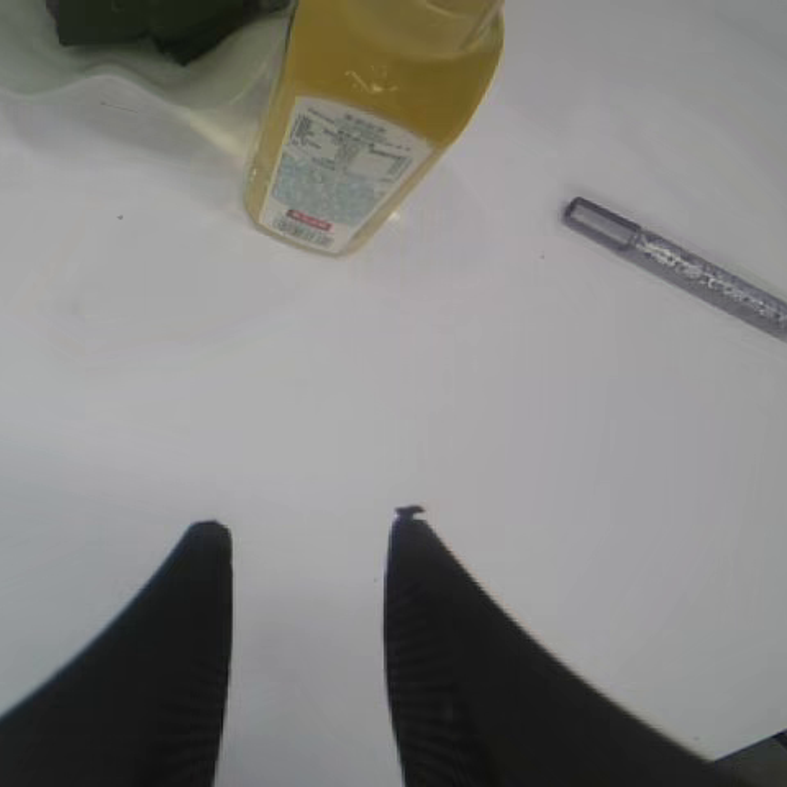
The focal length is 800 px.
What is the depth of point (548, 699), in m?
0.07
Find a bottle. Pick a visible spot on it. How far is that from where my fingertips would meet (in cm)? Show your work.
Where the fingertips would meet: pixel (310, 579), depth ≈ 12.0 cm
Bottle: pixel (384, 81), depth ≈ 22.0 cm
Forward = object depth − fingertip depth = 22.0 − 12.0 = 10.0 cm
Right of the fingertips ≈ 2.2 cm
Down from the fingertips ≈ -11.0 cm
Distance = √(forward² + right² + down²) = √(10.0² + 2.2² + (-11.0)²) = 15.0 cm
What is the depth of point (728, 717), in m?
0.36
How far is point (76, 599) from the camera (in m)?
0.31
